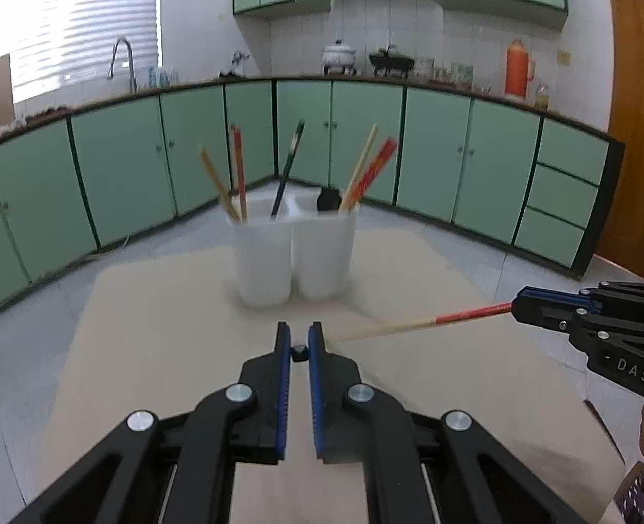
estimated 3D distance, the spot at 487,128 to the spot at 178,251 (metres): 1.64
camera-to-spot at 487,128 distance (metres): 1.30
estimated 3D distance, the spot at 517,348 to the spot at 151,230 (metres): 1.80
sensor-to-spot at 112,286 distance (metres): 0.40
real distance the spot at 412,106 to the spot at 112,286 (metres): 1.59
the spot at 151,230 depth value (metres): 1.62
